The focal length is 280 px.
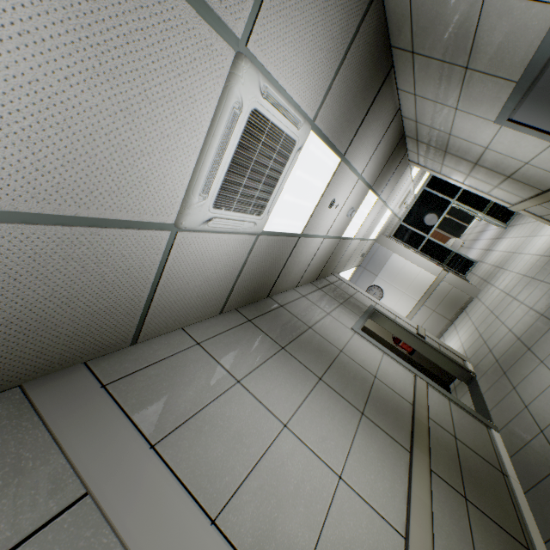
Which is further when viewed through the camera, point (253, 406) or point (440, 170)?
point (440, 170)

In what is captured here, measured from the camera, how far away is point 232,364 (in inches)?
93.1

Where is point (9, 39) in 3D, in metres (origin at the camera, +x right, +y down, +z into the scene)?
(-0.76, -0.67, 0.79)

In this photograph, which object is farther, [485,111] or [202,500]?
[485,111]

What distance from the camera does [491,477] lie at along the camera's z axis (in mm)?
2676

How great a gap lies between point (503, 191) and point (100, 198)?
615 cm

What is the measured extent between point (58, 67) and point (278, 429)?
2.24m

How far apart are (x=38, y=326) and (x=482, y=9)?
3.18 meters

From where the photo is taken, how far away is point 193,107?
1.35 meters

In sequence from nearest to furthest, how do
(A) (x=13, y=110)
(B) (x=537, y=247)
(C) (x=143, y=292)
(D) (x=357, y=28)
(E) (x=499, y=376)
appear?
(A) (x=13, y=110) < (C) (x=143, y=292) < (D) (x=357, y=28) < (E) (x=499, y=376) < (B) (x=537, y=247)

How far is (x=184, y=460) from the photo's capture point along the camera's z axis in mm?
1533

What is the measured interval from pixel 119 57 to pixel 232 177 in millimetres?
834

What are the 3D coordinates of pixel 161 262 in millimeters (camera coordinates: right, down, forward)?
(-744, -81, 1797)

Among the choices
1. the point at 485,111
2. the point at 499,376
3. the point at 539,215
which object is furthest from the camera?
the point at 539,215

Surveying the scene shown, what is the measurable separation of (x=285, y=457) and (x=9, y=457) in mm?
1454

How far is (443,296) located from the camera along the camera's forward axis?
852cm

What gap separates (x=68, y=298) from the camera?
4.58 feet

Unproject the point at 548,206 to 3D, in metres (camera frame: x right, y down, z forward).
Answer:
(4.44, -1.11, 4.46)

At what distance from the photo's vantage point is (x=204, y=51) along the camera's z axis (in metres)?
1.24

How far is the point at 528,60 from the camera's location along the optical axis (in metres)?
1.94

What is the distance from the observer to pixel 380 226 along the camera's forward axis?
26.9 feet

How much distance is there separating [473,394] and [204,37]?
5.81 m

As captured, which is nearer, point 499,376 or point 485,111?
point 485,111
